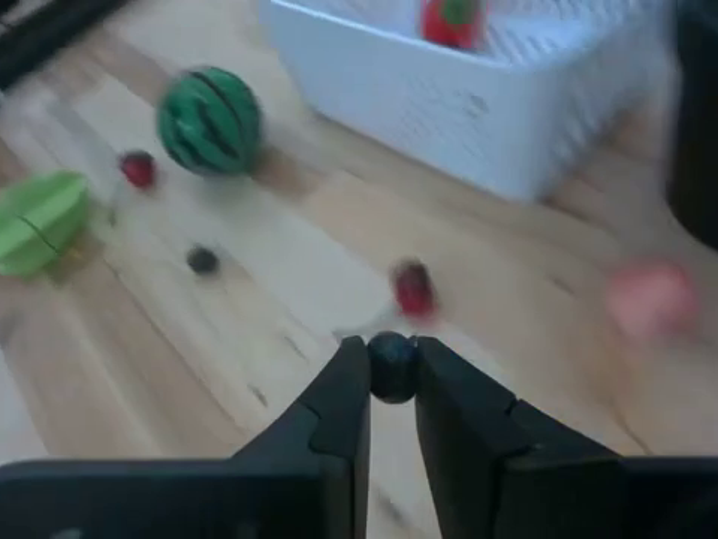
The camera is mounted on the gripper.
> How far from the camera would you say the point at [615, 336] is? Measure in centimetres. Reply in plain English.
19.8 cm, roughly.
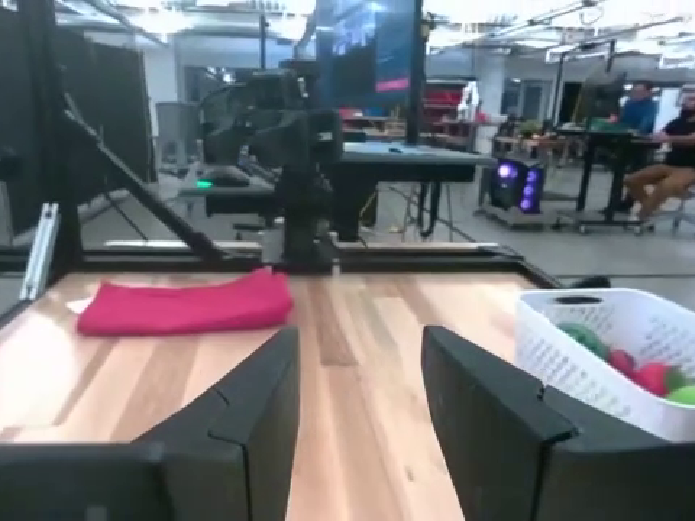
> How far from the camera would you say the point at [640, 230] is? Measure in centimetres. Reply in plain English.
458.8 cm, roughly.
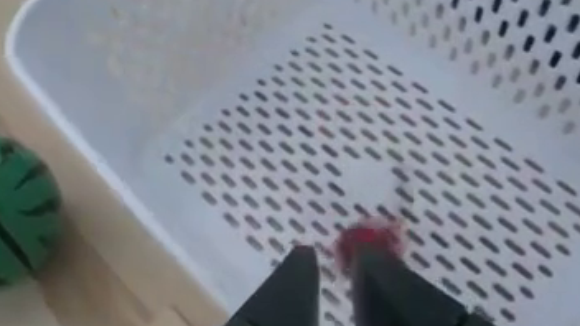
> How far from the camera would you say the point at [23, 116] is? Measure in centimetres. Reply in plain English.
26.2 cm, roughly.
